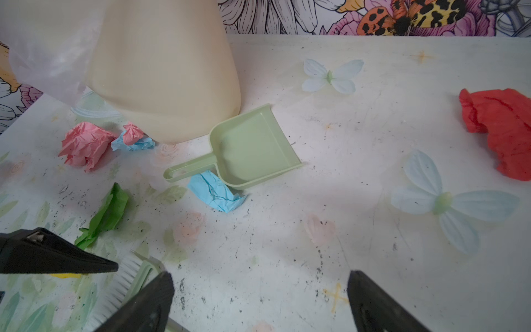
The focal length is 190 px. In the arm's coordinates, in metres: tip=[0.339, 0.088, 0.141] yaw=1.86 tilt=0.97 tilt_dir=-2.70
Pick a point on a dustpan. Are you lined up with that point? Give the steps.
Dustpan: pixel (253, 149)
Where the gripper would land, going straight down: (284, 281)
Offset right in the image ≈ -0.038 m
Offset up in the image ≈ 0.172 m
Image right, in the arm's axes = (cos(yaw), sin(yaw)) = (cos(1.86), sin(1.86)) = (-0.285, 0.958)
Image up, in the arm's axes = (-sin(yaw), cos(yaw)) = (-0.958, -0.285)
Move = offset right · image right + offset up · image up = -0.038 · (-0.285, 0.958) + 0.172 · (-0.958, -0.285) = (-0.154, -0.085) m
Target = tip + move = (0.339, 0.088) + (-0.154, -0.085) = (0.185, 0.003) m
Distance to move = √((-0.154)² + (-0.085)²) = 0.176 m
Lined up (within 0.02 m)? 0.176 ≥ 0.02, so no
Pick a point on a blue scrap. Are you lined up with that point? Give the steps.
Blue scrap: pixel (215, 192)
Where the gripper would land, going straight down: (284, 281)
Offset right in the image ≈ -0.089 m
Offset up in the image ≈ 0.105 m
Image right, in the arm's axes = (cos(yaw), sin(yaw)) = (cos(1.86), sin(1.86)) = (-0.285, 0.958)
Image up, in the arm's axes = (-sin(yaw), cos(yaw)) = (-0.958, -0.285)
Move = offset right · image right + offset up · image up = -0.089 · (-0.285, 0.958) + 0.105 · (-0.958, -0.285) = (-0.075, -0.115) m
Target = tip + move = (0.339, 0.088) + (-0.075, -0.115) = (0.264, -0.027) m
Distance to move = √((-0.075)² + (-0.115)²) = 0.137 m
Lined up (within 0.02 m)? 0.137 ≥ 0.02, so no
